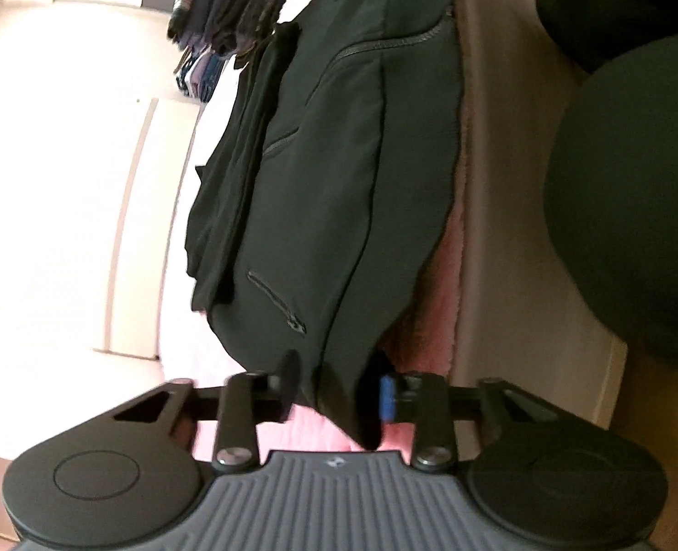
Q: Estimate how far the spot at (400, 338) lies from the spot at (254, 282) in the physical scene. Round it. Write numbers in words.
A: Twenty-two centimetres
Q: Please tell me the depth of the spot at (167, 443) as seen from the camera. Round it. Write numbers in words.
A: Six centimetres
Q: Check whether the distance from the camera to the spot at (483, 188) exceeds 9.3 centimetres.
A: Yes
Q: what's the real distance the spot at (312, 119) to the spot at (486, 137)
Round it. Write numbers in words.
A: Fourteen centimetres
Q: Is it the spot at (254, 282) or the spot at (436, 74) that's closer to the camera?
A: The spot at (436, 74)
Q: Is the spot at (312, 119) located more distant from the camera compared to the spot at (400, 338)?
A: Yes
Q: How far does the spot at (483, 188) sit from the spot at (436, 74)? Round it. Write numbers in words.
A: Seven centimetres
